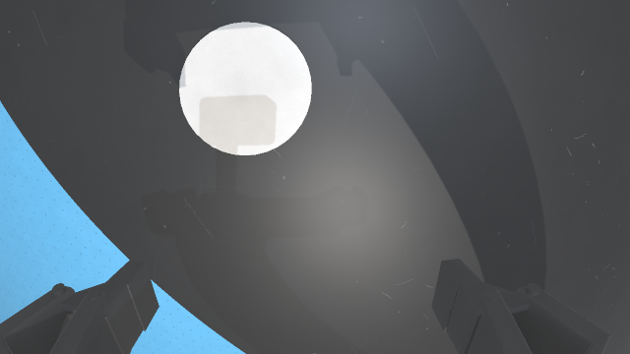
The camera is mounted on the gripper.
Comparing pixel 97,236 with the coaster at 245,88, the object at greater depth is pixel 97,236.
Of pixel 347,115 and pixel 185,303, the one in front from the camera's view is pixel 347,115.
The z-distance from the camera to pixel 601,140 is 235 mm.
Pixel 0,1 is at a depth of 166 mm.
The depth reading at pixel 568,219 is 265 mm.
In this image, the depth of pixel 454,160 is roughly 238 mm.
